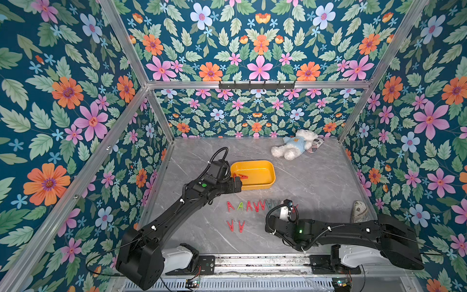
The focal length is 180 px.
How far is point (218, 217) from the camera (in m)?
0.893
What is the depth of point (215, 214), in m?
0.915
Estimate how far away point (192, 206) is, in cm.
52.1
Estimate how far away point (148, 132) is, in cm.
101.8
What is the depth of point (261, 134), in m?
1.248
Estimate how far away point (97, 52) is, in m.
0.671
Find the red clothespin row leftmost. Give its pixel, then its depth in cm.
(229, 205), 91.9 cm
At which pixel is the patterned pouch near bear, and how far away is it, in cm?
(317, 142), 115.9 cm
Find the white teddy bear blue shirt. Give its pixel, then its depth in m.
(294, 146), 1.080 m
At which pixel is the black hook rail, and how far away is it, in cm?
(235, 86), 93.8 cm
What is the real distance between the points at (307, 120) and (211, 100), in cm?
61.7
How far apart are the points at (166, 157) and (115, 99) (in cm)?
49.0
